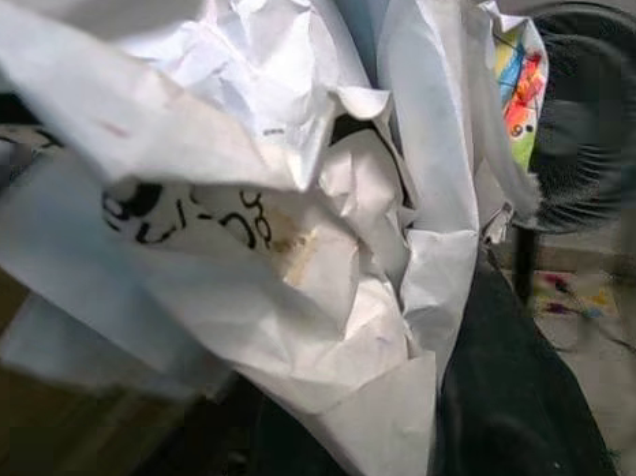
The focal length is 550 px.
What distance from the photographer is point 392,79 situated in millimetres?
71

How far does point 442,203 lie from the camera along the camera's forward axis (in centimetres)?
6.7

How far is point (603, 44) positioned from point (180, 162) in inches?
24.35

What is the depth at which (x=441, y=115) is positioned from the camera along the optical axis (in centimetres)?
6.7

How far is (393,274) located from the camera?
6.4 cm

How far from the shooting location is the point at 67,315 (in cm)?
6.8

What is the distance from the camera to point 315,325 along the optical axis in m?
0.059

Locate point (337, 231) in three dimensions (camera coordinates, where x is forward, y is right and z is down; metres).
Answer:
(0.061, 0.002, -0.001)

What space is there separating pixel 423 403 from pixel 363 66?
0.154 ft

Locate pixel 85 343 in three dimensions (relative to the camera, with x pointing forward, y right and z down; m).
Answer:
(0.068, -0.028, 0.012)

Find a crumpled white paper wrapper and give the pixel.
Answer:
(292, 217)

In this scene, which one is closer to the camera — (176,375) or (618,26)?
(176,375)

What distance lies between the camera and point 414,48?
6.9 cm

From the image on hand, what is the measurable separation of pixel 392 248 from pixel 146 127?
29mm

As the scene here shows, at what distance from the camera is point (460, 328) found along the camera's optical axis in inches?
2.51

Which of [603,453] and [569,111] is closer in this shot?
[603,453]

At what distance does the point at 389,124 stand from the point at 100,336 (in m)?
0.043
